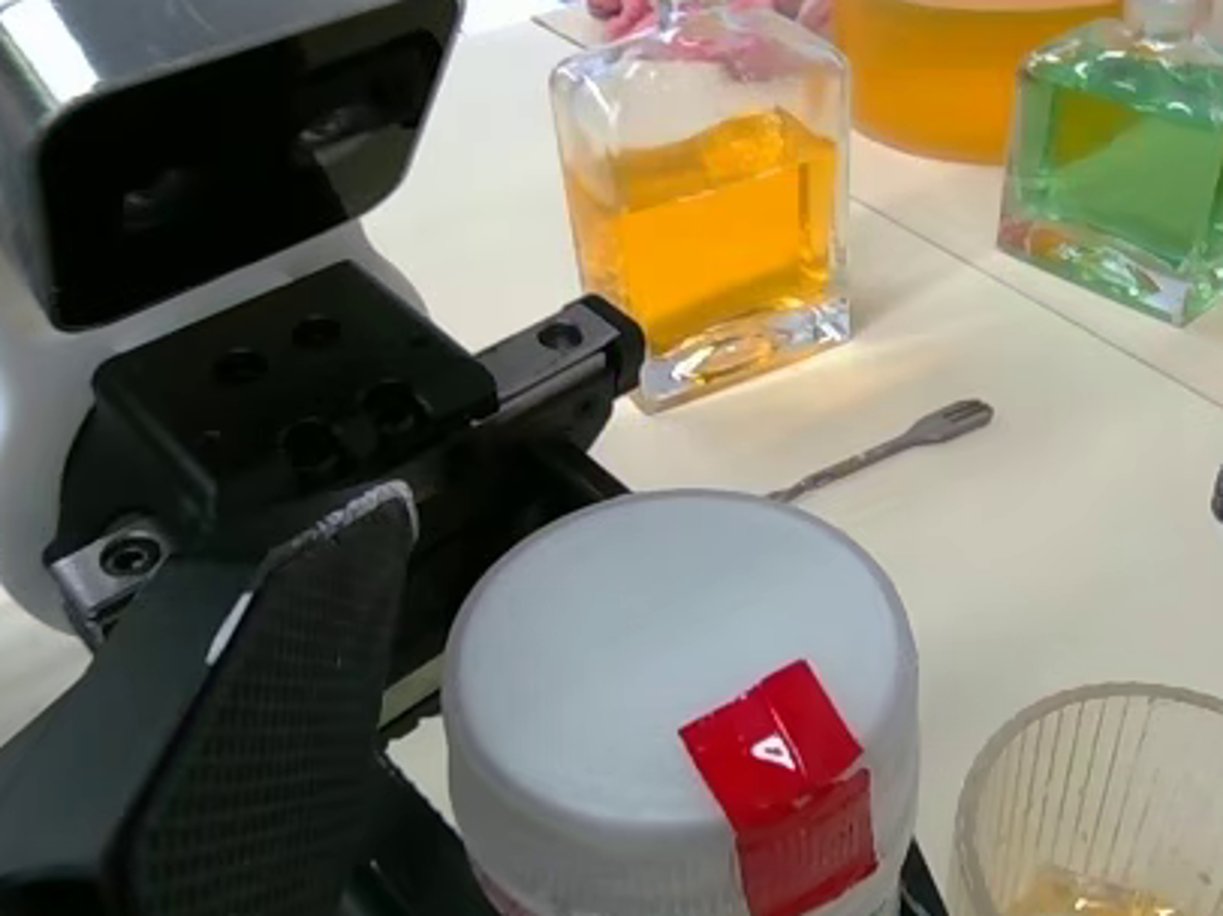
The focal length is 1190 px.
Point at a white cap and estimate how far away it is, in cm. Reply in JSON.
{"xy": [637, 619], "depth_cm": 10.4}
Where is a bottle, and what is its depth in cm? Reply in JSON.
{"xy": [1155, 128], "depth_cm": 42.0}
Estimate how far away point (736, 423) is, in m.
0.423
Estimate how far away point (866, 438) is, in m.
0.413
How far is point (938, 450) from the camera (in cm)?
40.7
